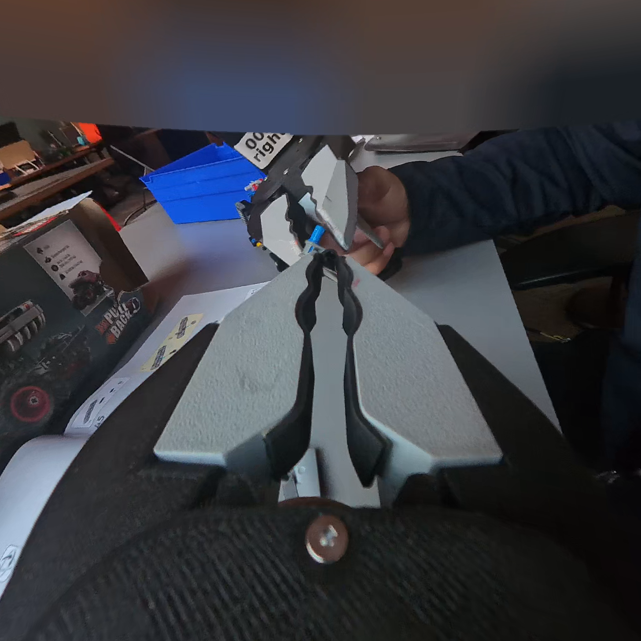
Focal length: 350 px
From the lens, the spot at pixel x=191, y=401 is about eight centimetres away.
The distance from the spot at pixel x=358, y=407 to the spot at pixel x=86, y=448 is five centimetres.
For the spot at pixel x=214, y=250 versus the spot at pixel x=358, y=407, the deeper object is the spot at pixel x=214, y=250.
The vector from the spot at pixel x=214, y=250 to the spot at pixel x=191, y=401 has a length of fifty centimetres.
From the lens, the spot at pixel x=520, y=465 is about six centimetres away.
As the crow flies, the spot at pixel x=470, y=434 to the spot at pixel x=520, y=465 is one centimetre.
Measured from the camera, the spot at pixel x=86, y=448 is seven centimetres away.
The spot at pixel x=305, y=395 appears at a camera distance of eight centimetres.
